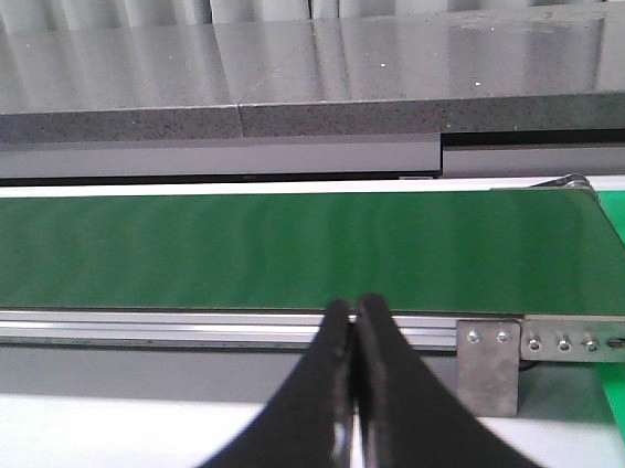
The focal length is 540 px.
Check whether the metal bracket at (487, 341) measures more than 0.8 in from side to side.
yep
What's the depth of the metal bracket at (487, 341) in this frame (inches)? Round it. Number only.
11
